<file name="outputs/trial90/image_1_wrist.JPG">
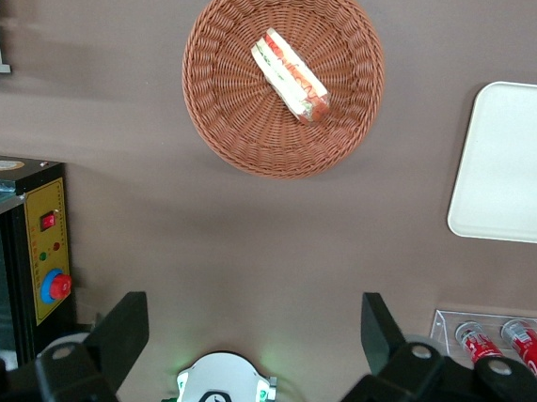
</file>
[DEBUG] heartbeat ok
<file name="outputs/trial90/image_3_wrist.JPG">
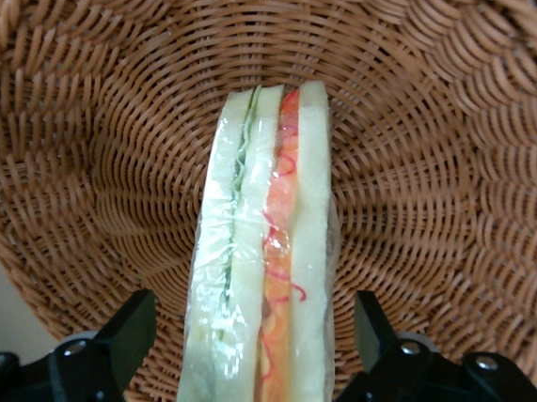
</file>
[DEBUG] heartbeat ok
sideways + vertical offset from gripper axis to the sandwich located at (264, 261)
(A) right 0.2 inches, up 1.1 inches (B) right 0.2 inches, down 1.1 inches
(A) right 0.2 inches, up 1.1 inches
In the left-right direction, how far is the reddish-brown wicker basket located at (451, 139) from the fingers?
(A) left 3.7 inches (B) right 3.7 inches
(B) right 3.7 inches
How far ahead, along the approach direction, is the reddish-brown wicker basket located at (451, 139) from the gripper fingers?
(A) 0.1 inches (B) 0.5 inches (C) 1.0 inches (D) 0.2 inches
(C) 1.0 inches
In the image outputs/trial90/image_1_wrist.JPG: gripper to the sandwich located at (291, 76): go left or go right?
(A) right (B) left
(A) right
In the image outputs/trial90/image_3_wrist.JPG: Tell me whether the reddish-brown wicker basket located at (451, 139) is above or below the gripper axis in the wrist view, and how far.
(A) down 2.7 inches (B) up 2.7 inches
(B) up 2.7 inches
